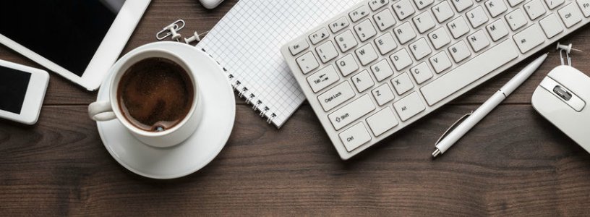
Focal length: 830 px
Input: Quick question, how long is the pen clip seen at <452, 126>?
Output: My estimate is 4.5 centimetres.
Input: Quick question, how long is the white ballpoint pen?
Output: My estimate is 13.7 centimetres.
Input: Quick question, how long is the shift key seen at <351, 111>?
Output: My estimate is 3.9 centimetres.
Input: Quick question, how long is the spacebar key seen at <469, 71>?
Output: My estimate is 9.2 centimetres.
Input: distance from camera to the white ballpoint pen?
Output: Roughly 73.7 centimetres.
